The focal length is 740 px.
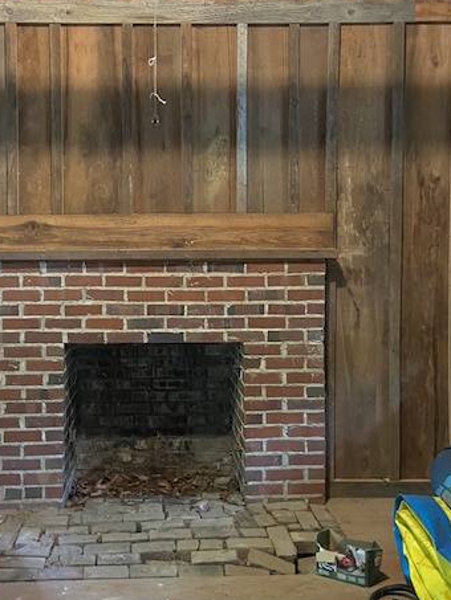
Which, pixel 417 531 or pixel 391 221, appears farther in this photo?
pixel 391 221

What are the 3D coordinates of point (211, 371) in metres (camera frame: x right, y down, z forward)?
(-0.09, 0.42, 4.49)

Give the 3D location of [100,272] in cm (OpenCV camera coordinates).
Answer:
(-64, -15, 374)

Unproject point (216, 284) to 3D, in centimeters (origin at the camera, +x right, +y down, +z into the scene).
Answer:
(-5, -9, 382)

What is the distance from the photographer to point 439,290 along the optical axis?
13.2 feet

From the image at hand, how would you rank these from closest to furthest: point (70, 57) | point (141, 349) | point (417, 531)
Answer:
1. point (417, 531)
2. point (70, 57)
3. point (141, 349)

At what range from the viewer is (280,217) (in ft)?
12.6

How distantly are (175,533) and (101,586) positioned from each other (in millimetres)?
529

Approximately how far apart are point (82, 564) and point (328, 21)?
2867 millimetres

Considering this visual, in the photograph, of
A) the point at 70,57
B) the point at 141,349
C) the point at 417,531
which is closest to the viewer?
the point at 417,531

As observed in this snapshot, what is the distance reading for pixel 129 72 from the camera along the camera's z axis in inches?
146

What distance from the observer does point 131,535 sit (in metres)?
3.56

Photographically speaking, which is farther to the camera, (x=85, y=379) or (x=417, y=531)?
(x=85, y=379)

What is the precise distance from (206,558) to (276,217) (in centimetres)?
166

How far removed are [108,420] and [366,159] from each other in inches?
84.0

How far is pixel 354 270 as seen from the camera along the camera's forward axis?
157 inches

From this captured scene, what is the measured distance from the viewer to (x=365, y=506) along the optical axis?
4.00 m

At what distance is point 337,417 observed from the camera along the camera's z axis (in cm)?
407

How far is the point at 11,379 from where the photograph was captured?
3.76m

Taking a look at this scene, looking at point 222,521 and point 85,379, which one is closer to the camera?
point 222,521

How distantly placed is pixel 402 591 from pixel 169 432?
182 cm

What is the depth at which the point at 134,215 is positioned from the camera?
149 inches

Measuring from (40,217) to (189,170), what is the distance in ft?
2.65
